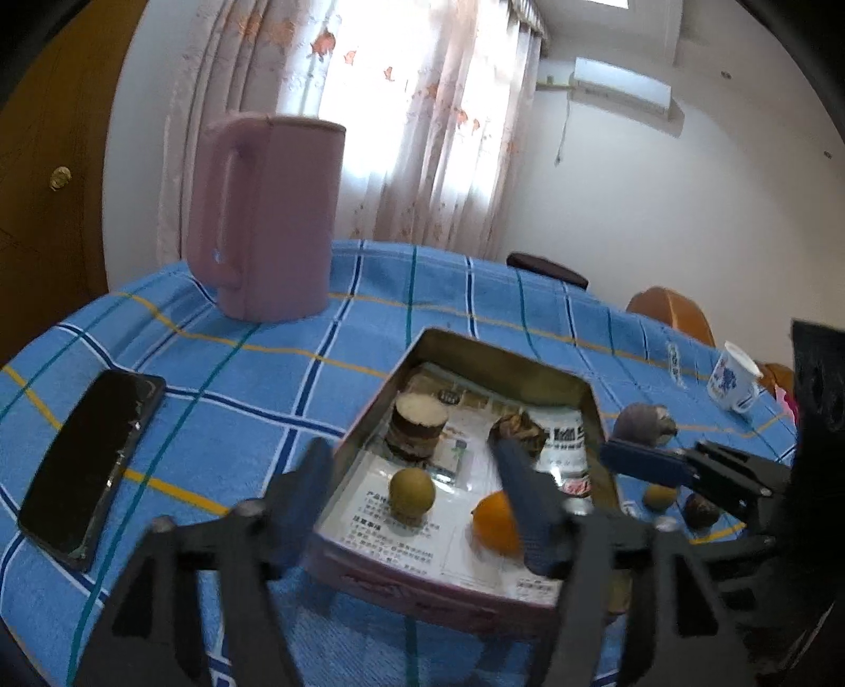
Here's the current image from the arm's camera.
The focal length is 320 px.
Which of the pink jug near (268, 173) or the yellow-brown round fruit near (412, 492) could be slid left, as the camera sees it, without getting any closer to the other?
Answer: The pink jug
Would the pink jug near (268, 173) lead if the yellow-brown round fruit near (412, 492) and the pink jug near (268, 173) got reeled in toward the camera together?
Answer: No
Gust hitting the pink jug near (268, 173) on its outward-facing side: would it move right or left in the photo?
Answer: Right
If depth keying removed only the more distant of the pink jug near (268, 173) and the yellow-brown round fruit near (412, 492), would the yellow-brown round fruit near (412, 492) disappear from the picture?
Answer: No
